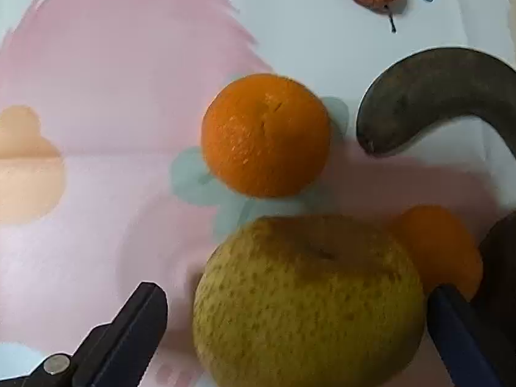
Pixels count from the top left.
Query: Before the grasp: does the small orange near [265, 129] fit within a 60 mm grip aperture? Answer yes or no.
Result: yes
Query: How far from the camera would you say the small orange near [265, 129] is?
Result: 113 mm
